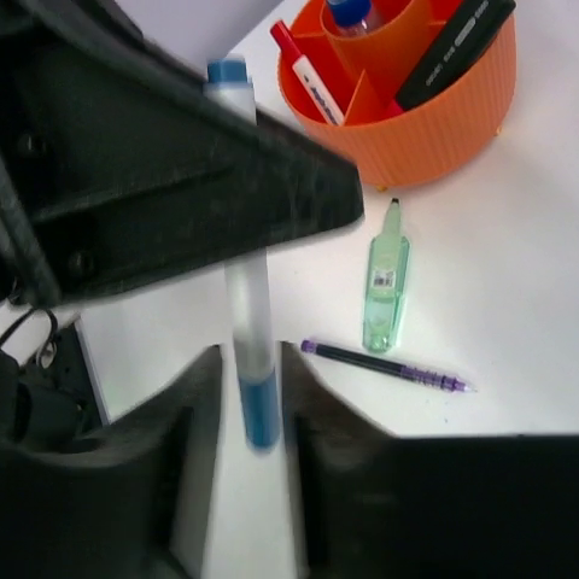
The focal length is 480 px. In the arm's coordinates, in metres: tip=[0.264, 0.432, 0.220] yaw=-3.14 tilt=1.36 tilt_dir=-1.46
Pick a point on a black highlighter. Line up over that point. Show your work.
Black highlighter: pixel (452, 44)
Where the gripper would land: (251, 354)
Gap right in the picture ~ 0.081 m
Gap up in the picture ~ 0.180 m
Picture right, in the arm's axes = (cos(yaw), sin(yaw)) = (cos(-3.14), sin(-3.14)) = (-1.000, -0.002)
Picture up, in the arm's axes = (-sin(yaw), cos(yaw)) = (0.002, -1.000)
Move = gap right * picture right + gap up * picture up = 0.081 * (-1.000, -0.002) + 0.180 * (0.002, -1.000) = (-0.081, -0.180) m
New position = tip + move = (0.264, 0.432) + (-0.081, -0.180) = (0.183, 0.252) m
Length of the move = sqrt((-0.081)**2 + (-0.180)**2) = 0.197 m
Lined up before moving (within 0.02 m)? 0.197 >= 0.02, so no
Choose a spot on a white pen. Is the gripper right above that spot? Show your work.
White pen: pixel (247, 300)
Where the gripper would land: (251, 354)
Gap right in the picture ~ 0.010 m
Gap up in the picture ~ 0.008 m
Picture right, in the arm's axes = (cos(yaw), sin(yaw)) = (cos(-3.14), sin(-3.14)) = (-1.000, -0.002)
Picture up, in the arm's axes = (-sin(yaw), cos(yaw)) = (0.002, -1.000)
Move = gap right * picture right + gap up * picture up = 0.010 * (-1.000, -0.002) + 0.008 * (0.002, -1.000) = (-0.010, -0.008) m
New position = tip + move = (0.264, 0.432) + (-0.010, -0.008) = (0.254, 0.424) m
Length of the move = sqrt((-0.010)**2 + (-0.008)**2) = 0.013 m
Lined up (within 0.02 m)? 0.013 < 0.02, so yes
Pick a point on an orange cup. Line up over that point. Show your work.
Orange cup: pixel (446, 107)
Where the gripper would land: (251, 354)
Gap right in the picture ~ 0.070 m
Gap up in the picture ~ 0.163 m
Picture right, in the arm's axes = (cos(yaw), sin(yaw)) = (cos(-3.14), sin(-3.14)) = (-1.000, -0.002)
Picture up, in the arm's axes = (-sin(yaw), cos(yaw)) = (0.002, -1.000)
Move = gap right * picture right + gap up * picture up = 0.070 * (-1.000, -0.002) + 0.163 * (0.002, -1.000) = (-0.070, -0.163) m
New position = tip + move = (0.264, 0.432) + (-0.070, -0.163) = (0.194, 0.269) m
Length of the move = sqrt((-0.070)**2 + (-0.163)**2) = 0.177 m
Lined up before moving (within 0.02 m)? 0.177 >= 0.02, so no
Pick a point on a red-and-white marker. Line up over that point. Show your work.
Red-and-white marker: pixel (303, 76)
Where the gripper would land: (251, 354)
Gap right in the picture ~ -0.013 m, ignoring height (the point only appears right of the landing spot because of the viewpoint)
Gap up in the picture ~ 0.231 m
Picture right, in the arm's axes = (cos(yaw), sin(yaw)) = (cos(-3.14), sin(-3.14)) = (-1.000, -0.002)
Picture up, in the arm's axes = (-sin(yaw), cos(yaw)) = (0.002, -1.000)
Move = gap right * picture right + gap up * picture up = -0.013 * (-1.000, -0.002) + 0.231 * (0.002, -1.000) = (0.013, -0.231) m
New position = tip + move = (0.264, 0.432) + (0.013, -0.231) = (0.277, 0.201) m
Length of the move = sqrt(0.013**2 + (-0.231)**2) = 0.231 m
Lined up before moving (within 0.02 m)? 0.231 >= 0.02, so no
